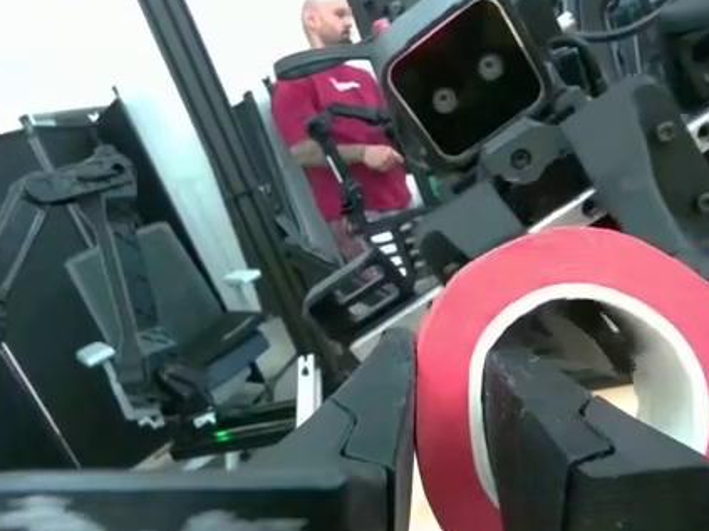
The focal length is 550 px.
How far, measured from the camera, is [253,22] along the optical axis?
9.622 ft

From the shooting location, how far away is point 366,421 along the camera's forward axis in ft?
0.229

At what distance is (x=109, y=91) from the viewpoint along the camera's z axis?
3371mm

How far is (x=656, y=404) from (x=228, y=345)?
88.28 inches

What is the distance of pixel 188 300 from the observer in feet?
8.430

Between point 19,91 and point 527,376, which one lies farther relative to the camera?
point 19,91

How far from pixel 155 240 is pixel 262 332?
2.243 ft

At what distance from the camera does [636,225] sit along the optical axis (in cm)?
13.3

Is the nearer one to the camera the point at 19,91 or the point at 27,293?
the point at 27,293

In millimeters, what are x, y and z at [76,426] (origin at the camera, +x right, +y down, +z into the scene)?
(-1221, 711, 2511)

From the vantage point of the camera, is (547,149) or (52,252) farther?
(52,252)

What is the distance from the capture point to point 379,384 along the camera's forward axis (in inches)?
3.21

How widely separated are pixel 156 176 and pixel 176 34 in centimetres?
253.2

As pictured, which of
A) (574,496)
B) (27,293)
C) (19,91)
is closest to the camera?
(574,496)

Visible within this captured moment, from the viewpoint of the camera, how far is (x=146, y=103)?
3.042m

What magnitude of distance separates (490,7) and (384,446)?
147mm

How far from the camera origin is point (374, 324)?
0.651 feet

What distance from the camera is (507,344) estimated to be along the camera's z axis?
0.099 m

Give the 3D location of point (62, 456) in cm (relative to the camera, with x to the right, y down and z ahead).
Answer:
(-126.3, 83.3, 248.0)

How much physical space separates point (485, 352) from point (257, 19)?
315.1cm

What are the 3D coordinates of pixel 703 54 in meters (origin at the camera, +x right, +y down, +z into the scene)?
(0.109, -0.066, 0.161)

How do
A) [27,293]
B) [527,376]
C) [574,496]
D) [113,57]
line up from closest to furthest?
[574,496] < [527,376] < [27,293] < [113,57]

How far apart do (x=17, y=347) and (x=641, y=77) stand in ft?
8.979
